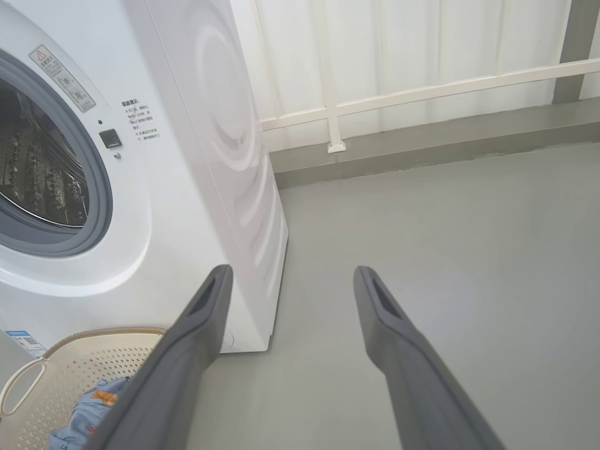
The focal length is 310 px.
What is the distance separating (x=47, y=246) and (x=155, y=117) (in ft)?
1.10

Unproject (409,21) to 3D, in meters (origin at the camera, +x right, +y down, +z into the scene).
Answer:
(0.363, -0.675, 1.078)

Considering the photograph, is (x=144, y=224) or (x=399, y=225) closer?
(x=144, y=224)

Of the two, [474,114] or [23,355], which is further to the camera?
[474,114]

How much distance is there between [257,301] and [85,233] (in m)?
0.30

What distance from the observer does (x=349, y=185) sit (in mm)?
1151

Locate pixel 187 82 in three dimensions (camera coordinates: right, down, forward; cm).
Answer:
(-14.5, -18.2, 39.9)

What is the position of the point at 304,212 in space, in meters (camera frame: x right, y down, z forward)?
(0.012, -0.040, 1.049)

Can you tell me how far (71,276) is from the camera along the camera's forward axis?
52.0 centimetres

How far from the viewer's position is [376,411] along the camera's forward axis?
47.2cm

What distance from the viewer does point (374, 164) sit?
1168mm

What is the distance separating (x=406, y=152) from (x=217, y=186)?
0.87 metres

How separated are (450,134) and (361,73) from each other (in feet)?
1.30

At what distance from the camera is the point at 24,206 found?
55.2cm

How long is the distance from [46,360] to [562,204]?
1221mm

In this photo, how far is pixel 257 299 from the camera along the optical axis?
56.2cm

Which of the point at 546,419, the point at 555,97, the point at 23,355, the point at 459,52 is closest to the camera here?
the point at 546,419

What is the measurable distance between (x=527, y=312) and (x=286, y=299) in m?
0.48

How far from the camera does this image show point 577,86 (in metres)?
1.20

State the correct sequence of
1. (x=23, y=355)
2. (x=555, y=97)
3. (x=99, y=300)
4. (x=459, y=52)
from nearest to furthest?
1. (x=99, y=300)
2. (x=23, y=355)
3. (x=459, y=52)
4. (x=555, y=97)

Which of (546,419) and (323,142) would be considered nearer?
(546,419)

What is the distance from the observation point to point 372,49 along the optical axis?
113.9 centimetres

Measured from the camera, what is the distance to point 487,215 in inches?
32.95
